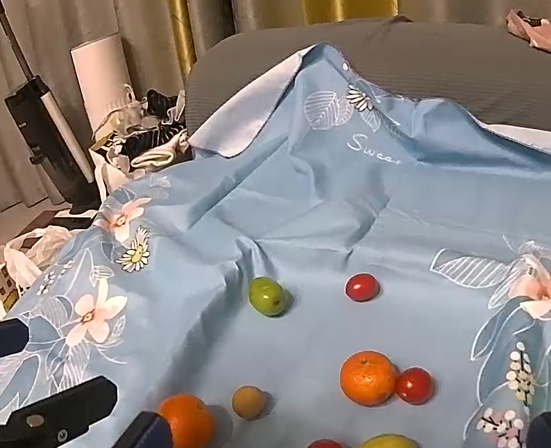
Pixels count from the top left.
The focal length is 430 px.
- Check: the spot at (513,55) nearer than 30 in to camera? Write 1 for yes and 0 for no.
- 1
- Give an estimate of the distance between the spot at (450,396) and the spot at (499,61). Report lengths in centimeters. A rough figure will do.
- 52 cm
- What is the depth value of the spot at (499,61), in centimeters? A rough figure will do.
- 56 cm
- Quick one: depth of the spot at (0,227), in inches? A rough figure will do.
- 75 in
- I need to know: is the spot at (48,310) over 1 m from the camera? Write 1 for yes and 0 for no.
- 0
